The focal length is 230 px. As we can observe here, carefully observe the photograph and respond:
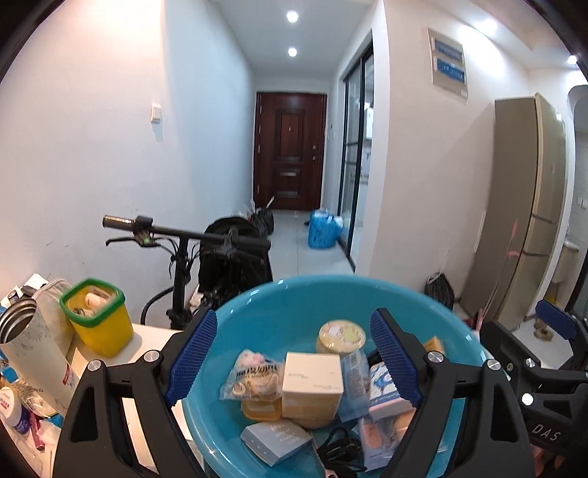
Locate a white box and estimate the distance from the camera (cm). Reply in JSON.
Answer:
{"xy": [312, 382], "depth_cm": 19.0}

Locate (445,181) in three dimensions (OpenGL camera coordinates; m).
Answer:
(0.995, 0.438, -1.184)

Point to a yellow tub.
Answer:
(99,323)

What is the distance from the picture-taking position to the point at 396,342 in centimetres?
8.3

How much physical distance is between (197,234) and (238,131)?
240.0 centimetres

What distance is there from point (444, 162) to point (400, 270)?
2.634 ft

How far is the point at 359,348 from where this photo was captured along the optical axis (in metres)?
0.277

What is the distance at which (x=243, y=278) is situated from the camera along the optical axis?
1.016 metres

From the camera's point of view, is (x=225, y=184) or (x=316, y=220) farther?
(x=316, y=220)

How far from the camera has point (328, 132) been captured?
3.228 metres

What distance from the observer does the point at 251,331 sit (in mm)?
286

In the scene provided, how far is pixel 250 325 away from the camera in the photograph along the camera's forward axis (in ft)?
0.938

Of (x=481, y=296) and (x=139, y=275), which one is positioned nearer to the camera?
(x=139, y=275)

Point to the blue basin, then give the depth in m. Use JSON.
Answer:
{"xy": [256, 316], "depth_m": 0.297}

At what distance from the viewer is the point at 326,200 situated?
3.507 metres

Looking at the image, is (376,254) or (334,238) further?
(334,238)

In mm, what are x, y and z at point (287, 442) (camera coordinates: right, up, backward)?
(-6, -186, -157)

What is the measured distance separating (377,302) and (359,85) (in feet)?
7.882

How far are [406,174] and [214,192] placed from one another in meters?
1.552

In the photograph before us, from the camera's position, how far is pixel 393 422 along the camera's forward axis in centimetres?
15.8
